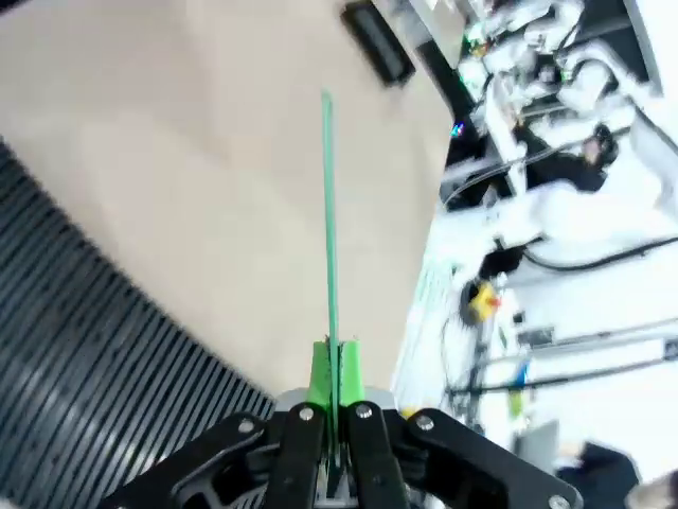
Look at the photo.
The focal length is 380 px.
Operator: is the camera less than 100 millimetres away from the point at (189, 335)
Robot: No
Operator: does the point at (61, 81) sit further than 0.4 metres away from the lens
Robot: No
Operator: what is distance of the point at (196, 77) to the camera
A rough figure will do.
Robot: Approximately 34 centimetres
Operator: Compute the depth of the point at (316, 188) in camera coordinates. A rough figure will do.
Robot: Approximately 45 centimetres
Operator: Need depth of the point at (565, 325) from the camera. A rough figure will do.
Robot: Approximately 246 centimetres
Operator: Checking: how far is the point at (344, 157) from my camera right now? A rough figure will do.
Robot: Approximately 51 centimetres
